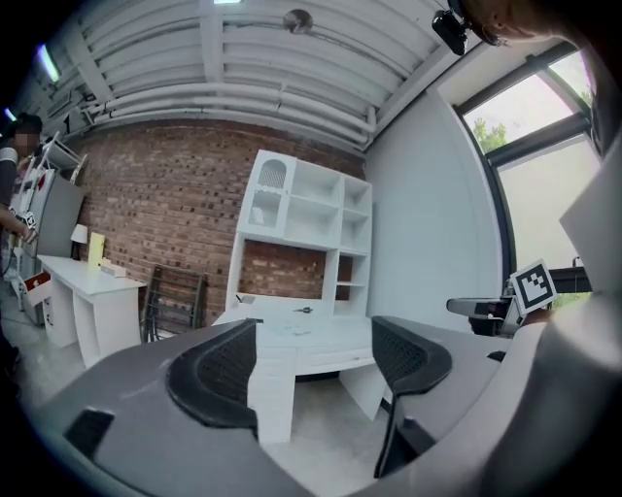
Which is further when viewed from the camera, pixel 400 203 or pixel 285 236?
pixel 400 203

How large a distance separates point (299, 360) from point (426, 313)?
823 mm

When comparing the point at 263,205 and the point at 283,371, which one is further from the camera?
the point at 263,205

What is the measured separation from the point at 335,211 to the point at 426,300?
0.933m

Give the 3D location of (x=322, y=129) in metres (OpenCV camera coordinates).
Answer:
(0.085, -1.292, 1.360)

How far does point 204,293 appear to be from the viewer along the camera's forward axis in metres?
1.010

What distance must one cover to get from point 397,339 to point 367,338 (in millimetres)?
792

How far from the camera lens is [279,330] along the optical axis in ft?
2.202

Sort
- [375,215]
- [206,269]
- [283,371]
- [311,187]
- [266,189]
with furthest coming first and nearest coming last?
1. [375,215]
2. [311,187]
3. [206,269]
4. [266,189]
5. [283,371]

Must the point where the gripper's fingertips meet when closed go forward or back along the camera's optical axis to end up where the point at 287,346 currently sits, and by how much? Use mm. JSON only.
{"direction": "forward", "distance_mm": 439}

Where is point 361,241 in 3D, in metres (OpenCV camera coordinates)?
(0.414, -0.052, 1.273)

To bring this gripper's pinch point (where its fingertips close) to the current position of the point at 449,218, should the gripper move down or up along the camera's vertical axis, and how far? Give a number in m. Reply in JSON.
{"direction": "up", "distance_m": 0.232}

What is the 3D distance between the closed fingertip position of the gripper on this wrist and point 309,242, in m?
0.911

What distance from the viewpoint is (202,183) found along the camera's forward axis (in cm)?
108.7

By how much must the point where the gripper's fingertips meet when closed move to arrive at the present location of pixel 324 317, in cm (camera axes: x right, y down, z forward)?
(6.0, 44.5, 86.2)

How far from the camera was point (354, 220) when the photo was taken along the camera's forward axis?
133.6 centimetres

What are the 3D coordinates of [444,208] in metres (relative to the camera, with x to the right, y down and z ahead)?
(0.854, -0.256, 0.764)

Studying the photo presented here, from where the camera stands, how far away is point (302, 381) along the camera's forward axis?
1053 mm

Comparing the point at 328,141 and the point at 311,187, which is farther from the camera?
the point at 328,141

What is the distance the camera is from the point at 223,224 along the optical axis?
3.682ft

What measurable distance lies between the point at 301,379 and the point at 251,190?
1606 mm

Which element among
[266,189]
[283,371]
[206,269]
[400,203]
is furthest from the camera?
[400,203]

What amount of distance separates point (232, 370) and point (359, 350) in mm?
799

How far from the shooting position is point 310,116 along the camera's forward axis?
3.834ft

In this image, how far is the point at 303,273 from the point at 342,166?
50.80 inches

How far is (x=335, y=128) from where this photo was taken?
1.266 meters

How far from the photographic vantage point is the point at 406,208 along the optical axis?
1.073m
